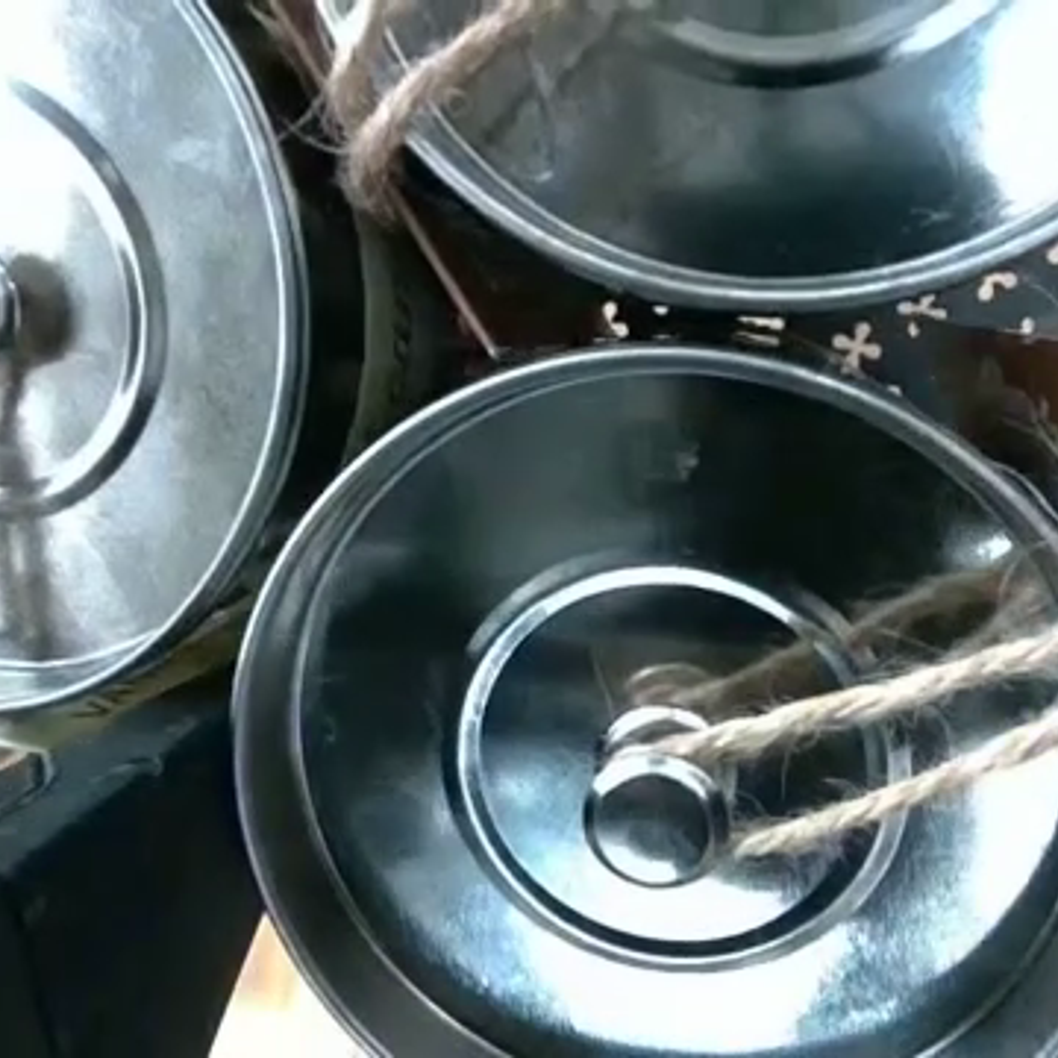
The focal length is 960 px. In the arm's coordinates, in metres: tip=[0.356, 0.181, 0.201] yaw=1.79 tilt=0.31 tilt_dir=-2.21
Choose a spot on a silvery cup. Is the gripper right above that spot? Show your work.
Silvery cup: pixel (653, 827)
Going straight down, the gripper lands at: (675, 706)
Gap right in the image ≈ 0.002 m
Gap up in the image ≈ -0.001 m
Image right, in the arm's axes = (cos(yaw), sin(yaw)) = (cos(1.79), sin(1.79)) = (-0.217, 0.976)
Image up, in the arm's axes = (-sin(yaw), cos(yaw)) = (-0.976, -0.217)
Move = gap right * image right + gap up * image up = 0.002 * (-0.217, 0.976) + (-0.001) * (-0.976, -0.217) = (0.001, 0.002) m
Target = tip + move = (0.356, 0.181) + (0.001, 0.002) = (0.357, 0.183) m
Length of the move = sqrt(0.001^2 + 0.002^2) = 0.002 m
Lined up (within 0.02 m)? 0.002 < 0.02, so yes
